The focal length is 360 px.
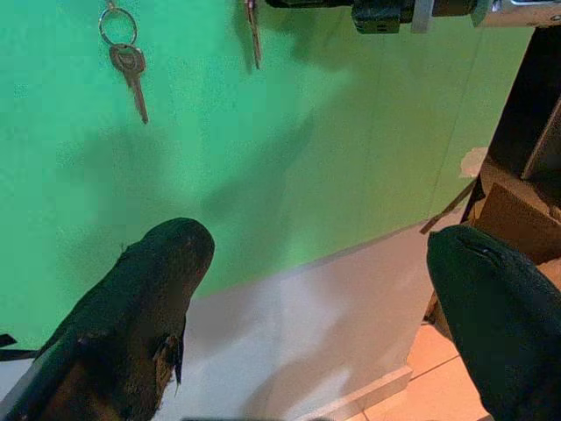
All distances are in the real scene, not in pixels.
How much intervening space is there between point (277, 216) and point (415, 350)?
0.700m

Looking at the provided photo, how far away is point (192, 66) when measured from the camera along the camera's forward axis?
25.5cm

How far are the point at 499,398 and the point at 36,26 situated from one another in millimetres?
271

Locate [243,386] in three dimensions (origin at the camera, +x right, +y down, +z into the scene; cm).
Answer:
(-6.3, 27.1, 55.4)

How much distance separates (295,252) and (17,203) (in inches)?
10.45

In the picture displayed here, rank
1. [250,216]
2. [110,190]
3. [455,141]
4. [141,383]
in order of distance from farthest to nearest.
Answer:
[455,141], [250,216], [110,190], [141,383]

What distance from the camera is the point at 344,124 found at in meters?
0.340

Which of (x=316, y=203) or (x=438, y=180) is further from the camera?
(x=438, y=180)

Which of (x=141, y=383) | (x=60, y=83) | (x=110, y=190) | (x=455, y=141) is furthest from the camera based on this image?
(x=455, y=141)

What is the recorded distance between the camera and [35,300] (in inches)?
11.97

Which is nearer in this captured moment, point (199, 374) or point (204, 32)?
point (204, 32)

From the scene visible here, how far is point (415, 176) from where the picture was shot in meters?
0.437

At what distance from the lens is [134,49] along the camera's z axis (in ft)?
0.762

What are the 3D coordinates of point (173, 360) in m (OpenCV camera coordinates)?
(-0.024, 0.033, 0.078)

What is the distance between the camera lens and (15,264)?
0.915 ft

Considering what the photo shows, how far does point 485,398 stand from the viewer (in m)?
0.069

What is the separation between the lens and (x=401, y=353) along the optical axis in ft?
2.588

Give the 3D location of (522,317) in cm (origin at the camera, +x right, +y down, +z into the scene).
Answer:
(4.4, 2.0, 6.6)

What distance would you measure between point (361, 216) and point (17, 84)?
0.343 metres

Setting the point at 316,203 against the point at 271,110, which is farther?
the point at 316,203

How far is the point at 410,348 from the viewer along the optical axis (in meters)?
0.789

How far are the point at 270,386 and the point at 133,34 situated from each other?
1.803 feet

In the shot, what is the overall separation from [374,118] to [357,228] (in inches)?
5.56
